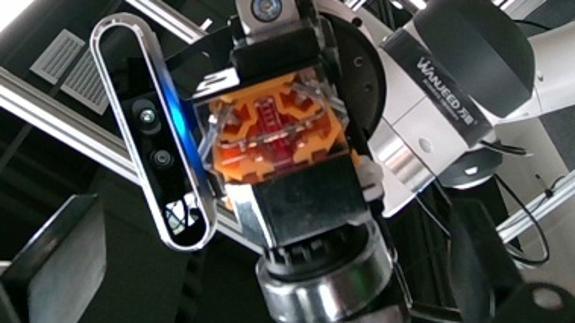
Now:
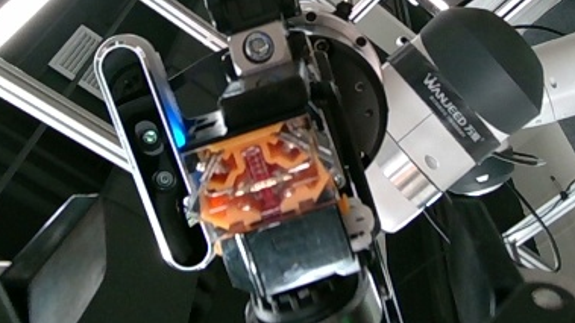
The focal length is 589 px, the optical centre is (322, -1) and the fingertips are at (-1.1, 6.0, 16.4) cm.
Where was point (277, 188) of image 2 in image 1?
[290, 139]
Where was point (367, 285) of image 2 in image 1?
[377, 240]
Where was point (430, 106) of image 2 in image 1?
[423, 90]
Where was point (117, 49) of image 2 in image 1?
[114, 27]
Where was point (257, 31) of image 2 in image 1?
out of view
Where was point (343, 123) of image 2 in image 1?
[344, 95]
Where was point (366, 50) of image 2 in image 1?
[362, 30]
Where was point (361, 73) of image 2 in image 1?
[361, 48]
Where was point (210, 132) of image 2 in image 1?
[221, 85]
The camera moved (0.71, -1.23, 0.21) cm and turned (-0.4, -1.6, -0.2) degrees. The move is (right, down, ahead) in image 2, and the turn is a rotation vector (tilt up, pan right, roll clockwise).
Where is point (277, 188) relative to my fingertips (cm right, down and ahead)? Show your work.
Same point in image 1: (290, 139)
Lens distortion: small
Corrected for the turn = (290, 139) rotated by (0.4, 1.6, 0.2) degrees = (306, 134)
Shift in y = 134 − 188 = -54 px
Pixels from centre = 134 − (-1) = 135 px
Depth = (focal length × move down − pixels from centre × move ahead) ÷ shift = (589 × (-1.23) − 135 × 0.21) ÷ (-54) = (-724.47 − 28.35) ÷ (-54) = -752.82 ÷ (-54) = 13.9 cm
Right of the camera = (x − centre x) × depth ÷ focal length = (277 − 322) × 13.9 ÷ 589 = -1.1 cm
Down from the camera = (y − centre y) × depth ÷ focal length = (188 − (-1)) × 13.9 ÷ 589 = 4.5 cm
Offset = (right, down, depth) − fingertips = (-1.1, 4.5, 13.9) − (-1.1, 6.0, 16.4) = (0.0, -1.5, -2.5) cm
Between the fingers? maybe
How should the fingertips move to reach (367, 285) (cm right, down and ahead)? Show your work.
Same point in image 1: (377, 240)
Lens distortion: small
Corrected for the turn = (377, 240) rotated by (0.4, 1.6, 0.2) degrees = (393, 236)
Shift in y = 236 − 285 = -49 px
Pixels from centre = 236 − (-1) = 237 px
Depth = (focal length × move down − pixels from centre × move ahead) ÷ shift = (589 × (-1.23) − 237 × 0.21) ÷ (-49) = (-724.47 − 49.77) ÷ (-49) = -774.24 ÷ (-49) = 15.8 cm
Right of the camera = (x − centre x) × depth ÷ focal length = (367 − 322) × 15.8 ÷ 589 = 1.2 cm
Down from the camera = (y − centre y) × depth ÷ focal length = (285 − (-1)) × 15.8 ÷ 589 = 7.7 cm
Offset = (right, down, depth) − fingertips = (1.2, 7.7, 15.8) − (-1.1, 6.0, 16.4) = (2.3, 1.7, -0.6) cm
Between the fingers? maybe
